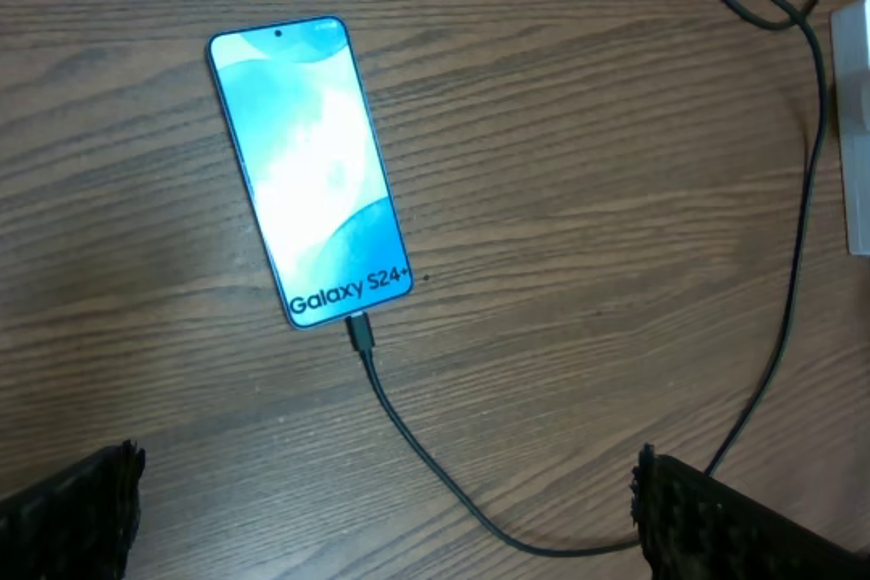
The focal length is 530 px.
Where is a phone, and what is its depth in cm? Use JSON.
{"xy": [287, 79], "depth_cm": 27.3}
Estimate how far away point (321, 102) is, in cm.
27.9
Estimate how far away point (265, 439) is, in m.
0.291
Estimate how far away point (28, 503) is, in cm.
7.0
